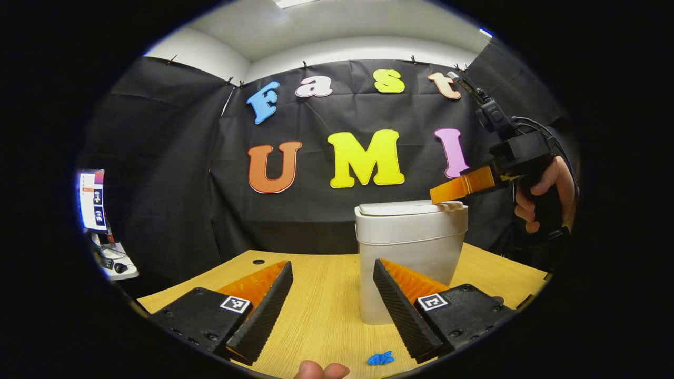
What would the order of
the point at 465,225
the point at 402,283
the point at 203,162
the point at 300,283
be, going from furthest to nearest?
the point at 203,162 → the point at 300,283 → the point at 465,225 → the point at 402,283

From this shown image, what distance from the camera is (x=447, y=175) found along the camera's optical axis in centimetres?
63.4

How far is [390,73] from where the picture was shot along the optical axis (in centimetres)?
73.1

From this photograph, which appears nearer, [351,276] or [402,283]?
[402,283]

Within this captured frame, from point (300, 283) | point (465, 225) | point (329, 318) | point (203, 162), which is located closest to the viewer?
point (465, 225)

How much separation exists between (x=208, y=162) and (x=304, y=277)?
823 millimetres

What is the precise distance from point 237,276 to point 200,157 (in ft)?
2.344

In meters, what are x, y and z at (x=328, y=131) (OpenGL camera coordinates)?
(-0.030, 0.334, -0.750)

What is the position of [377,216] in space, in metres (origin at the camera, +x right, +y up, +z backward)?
(0.058, -0.036, -0.221)

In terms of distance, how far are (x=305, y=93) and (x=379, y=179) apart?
0.673 m

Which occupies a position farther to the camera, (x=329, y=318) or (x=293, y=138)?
(x=293, y=138)

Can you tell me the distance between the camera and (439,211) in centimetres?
20.5

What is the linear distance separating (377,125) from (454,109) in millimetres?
503

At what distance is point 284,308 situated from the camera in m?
0.304

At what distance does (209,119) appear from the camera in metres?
0.697

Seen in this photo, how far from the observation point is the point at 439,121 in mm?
668

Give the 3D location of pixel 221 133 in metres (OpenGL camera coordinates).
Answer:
(-0.667, 0.400, -0.768)

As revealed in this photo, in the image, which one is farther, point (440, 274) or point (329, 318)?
point (329, 318)

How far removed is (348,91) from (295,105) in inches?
11.85

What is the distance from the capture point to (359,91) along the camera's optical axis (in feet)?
2.446

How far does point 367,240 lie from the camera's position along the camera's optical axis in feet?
0.735

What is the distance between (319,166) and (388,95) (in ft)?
1.934

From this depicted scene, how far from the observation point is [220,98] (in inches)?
29.39
